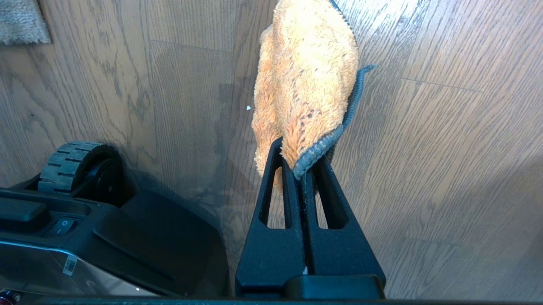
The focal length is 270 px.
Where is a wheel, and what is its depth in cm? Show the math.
Pixel: (79, 153)
Edge pixels: (62, 146), (83, 180)
Size in pixels = sqrt((83 - 62)^2 + (180 - 146)^2) = 40 px
Real size: about 6.3 cm
Depth = focal length * real size / size in pixels = 270 * 6.3 / 40 = 42.5 cm
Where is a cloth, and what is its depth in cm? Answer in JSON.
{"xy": [23, 28], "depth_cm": 39.7}
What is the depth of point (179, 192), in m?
0.54
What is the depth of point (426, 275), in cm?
60.0
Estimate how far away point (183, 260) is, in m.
0.42
